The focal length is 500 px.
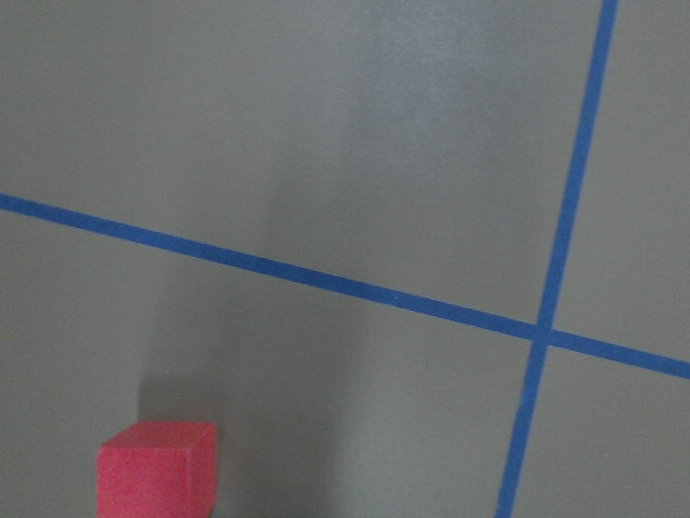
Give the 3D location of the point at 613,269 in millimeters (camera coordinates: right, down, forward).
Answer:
(171, 8, 315)

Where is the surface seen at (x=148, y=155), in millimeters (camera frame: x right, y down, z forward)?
(-128, -66, 323)

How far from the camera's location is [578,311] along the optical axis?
31.5 centimetres

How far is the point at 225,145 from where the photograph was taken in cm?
32.3

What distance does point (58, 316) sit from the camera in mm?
320

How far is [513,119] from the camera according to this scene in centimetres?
32.0

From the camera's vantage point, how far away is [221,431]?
31.5 centimetres

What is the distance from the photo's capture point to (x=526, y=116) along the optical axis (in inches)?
12.61

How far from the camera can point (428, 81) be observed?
1.059 ft

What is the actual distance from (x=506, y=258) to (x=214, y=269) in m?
0.187

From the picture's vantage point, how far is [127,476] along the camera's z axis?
0.859ft

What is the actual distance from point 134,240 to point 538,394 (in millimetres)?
276

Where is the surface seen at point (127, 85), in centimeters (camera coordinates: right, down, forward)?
(-14.2, -11.2, 32.6)

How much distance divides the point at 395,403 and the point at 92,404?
193mm

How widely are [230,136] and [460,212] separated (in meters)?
0.157

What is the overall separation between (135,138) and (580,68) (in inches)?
11.52

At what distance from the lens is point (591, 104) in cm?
32.0

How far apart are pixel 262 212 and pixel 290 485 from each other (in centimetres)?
17.4
